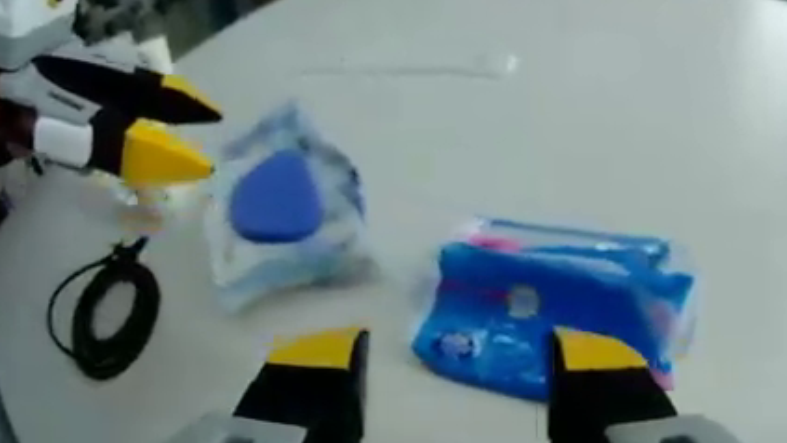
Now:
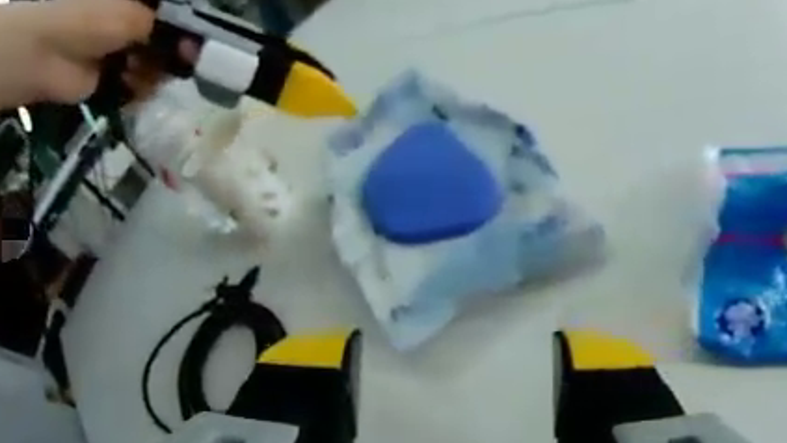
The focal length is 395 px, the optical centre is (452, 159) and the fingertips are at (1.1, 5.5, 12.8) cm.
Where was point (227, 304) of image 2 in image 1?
[119, 261]
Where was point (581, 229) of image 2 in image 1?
[357, 257]
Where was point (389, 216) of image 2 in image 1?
[244, 217]
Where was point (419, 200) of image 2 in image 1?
[267, 209]
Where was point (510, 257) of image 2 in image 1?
[311, 265]
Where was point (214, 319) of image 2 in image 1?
[107, 271]
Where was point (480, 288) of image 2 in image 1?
[285, 281]
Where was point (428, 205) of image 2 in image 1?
[271, 215]
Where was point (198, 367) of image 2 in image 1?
[91, 305]
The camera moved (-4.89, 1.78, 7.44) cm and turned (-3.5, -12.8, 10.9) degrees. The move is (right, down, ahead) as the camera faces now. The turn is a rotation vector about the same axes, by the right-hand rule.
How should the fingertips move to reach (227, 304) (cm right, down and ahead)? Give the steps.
Same point in image 1: (119, 261)
Lens distortion: too large to triangulate
Depth ~ 21.6 cm
Right of the camera ~ -14.7 cm
Down from the camera ~ 9.5 cm
Offset = (right, down, depth) - fingertips = (-14.7, 9.5, 21.6) - (1.1, 5.5, 12.8) = (-15.8, 4.0, 8.8) cm
Between the fingers? no
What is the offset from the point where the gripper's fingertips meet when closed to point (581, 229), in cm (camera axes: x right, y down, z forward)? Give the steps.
Same point in image 1: (357, 257)
Lens distortion: too large to triangulate
Depth ~ 15.9 cm
Right of the camera ~ 5.5 cm
Down from the camera ~ 3.0 cm
Offset = (right, down, depth) - fingertips = (5.5, 3.0, 15.9) - (1.1, 5.5, 12.8) = (4.4, -2.5, 3.1) cm
Between the fingers? no
